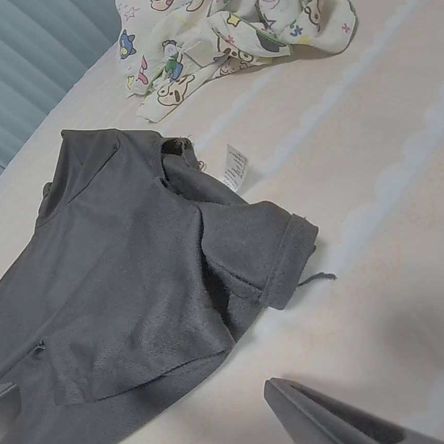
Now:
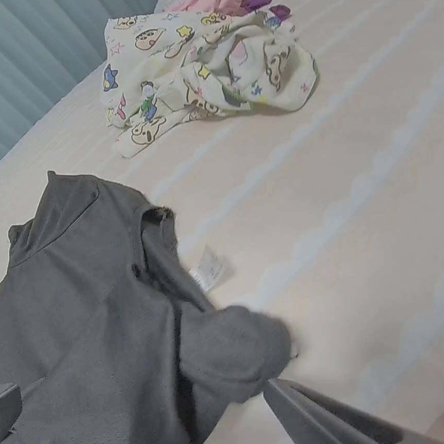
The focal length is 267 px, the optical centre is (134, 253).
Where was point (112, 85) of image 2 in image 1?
[130, 51]
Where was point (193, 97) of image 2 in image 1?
[225, 46]
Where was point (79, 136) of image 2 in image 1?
[97, 113]
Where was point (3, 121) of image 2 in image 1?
[17, 115]
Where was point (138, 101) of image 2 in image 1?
[161, 62]
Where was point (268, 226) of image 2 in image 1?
[339, 167]
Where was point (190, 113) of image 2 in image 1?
[221, 68]
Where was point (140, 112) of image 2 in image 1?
[164, 74]
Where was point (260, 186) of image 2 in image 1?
[320, 127]
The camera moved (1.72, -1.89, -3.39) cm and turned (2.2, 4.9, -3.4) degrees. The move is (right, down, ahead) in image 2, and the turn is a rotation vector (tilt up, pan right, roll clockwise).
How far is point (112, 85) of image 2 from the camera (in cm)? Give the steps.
In image 1: (130, 51)
Lens distortion: too large to triangulate
Depth by eye ≈ 38.2 cm
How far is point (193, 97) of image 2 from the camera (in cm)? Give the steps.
In image 1: (225, 46)
Lens distortion: too large to triangulate
Depth by eye ≈ 25.5 cm
